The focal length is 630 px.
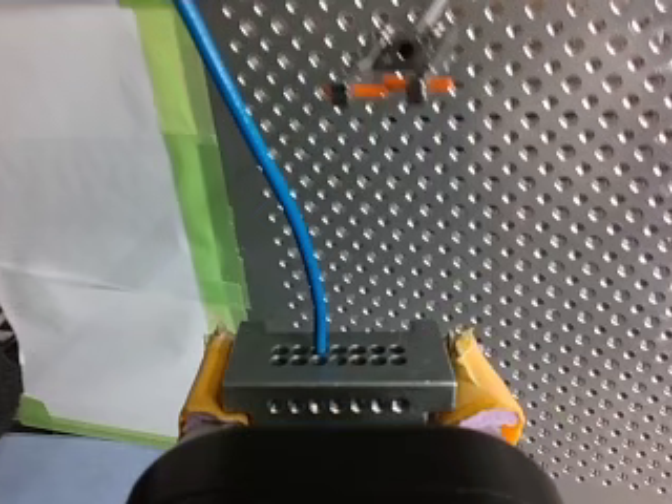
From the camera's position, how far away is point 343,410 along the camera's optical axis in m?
0.120

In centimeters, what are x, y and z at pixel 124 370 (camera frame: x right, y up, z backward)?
(-20.7, -11.6, -61.6)

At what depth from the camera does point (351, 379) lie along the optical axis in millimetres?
119

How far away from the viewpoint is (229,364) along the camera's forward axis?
0.125 meters

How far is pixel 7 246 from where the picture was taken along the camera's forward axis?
0.586m

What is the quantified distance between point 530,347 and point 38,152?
39.8cm

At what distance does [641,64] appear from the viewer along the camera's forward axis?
327 millimetres

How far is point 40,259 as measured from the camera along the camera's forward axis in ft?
1.897

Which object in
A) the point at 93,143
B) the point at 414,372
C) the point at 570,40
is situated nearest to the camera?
the point at 414,372

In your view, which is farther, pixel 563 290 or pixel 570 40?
pixel 563 290

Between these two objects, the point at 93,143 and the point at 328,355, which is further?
the point at 93,143

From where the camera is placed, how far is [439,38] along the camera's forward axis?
34.7cm

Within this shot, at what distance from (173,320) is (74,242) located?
0.349ft

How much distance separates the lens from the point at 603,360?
43.6cm

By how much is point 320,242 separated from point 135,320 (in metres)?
0.217

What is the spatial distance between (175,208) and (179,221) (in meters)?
0.011

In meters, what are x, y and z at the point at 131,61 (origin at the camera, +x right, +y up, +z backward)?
(-0.132, 0.123, -0.413)

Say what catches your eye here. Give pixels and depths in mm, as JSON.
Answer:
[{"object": "connector", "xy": [337, 389], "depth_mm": 118}, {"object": "white sheet", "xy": [22, 158], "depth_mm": 503}]
